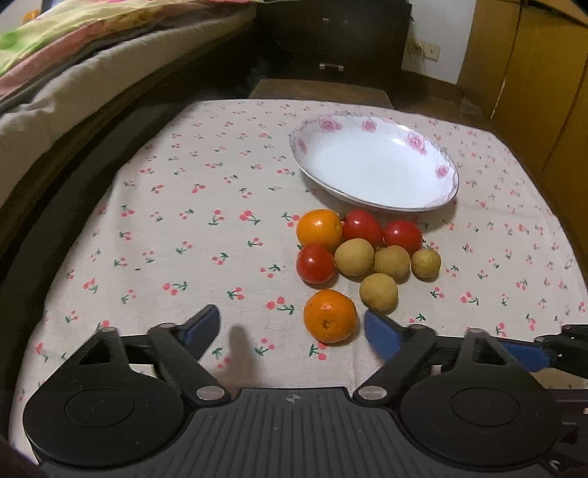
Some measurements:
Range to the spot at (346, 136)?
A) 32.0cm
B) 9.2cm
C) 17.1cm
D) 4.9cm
A)
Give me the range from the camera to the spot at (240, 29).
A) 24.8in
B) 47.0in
A)
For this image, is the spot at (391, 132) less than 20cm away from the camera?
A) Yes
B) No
B)
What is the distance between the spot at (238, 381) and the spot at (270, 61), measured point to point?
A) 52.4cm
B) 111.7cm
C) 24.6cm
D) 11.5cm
B)
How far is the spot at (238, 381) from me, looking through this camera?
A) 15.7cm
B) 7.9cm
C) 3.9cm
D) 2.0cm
A)
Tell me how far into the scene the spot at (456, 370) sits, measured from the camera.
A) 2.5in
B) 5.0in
A)
